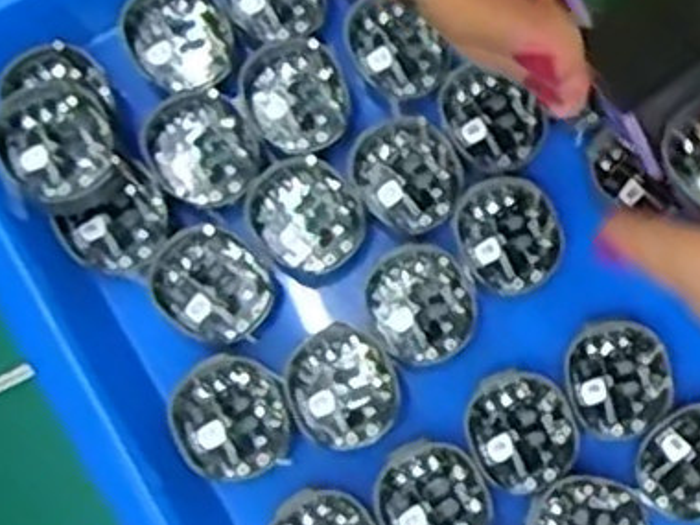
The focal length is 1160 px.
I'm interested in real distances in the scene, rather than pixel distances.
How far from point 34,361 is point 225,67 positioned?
0.084 m

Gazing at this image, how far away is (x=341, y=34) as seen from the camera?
29.9 cm

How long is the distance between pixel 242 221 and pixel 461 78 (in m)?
0.064

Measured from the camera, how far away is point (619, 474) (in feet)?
0.879

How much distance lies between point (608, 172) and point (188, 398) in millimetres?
113

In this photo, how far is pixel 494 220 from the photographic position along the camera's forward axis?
284mm

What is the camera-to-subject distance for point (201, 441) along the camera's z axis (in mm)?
280

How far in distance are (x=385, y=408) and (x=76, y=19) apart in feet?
0.397

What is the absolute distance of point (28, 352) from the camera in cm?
29.8

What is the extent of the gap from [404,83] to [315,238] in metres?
0.045

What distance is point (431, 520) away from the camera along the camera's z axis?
27.0 cm

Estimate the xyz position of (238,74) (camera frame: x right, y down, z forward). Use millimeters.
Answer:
(-26, -46, 299)

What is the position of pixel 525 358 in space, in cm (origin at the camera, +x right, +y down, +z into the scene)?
(4.2, 2.3, 27.7)

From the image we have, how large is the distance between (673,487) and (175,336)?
12.2 centimetres

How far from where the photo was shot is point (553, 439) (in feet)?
0.889

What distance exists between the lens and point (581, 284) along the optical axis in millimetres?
278

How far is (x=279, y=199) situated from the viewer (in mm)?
291

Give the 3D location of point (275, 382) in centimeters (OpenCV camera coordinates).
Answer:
(-1.6, 2.8, 28.0)
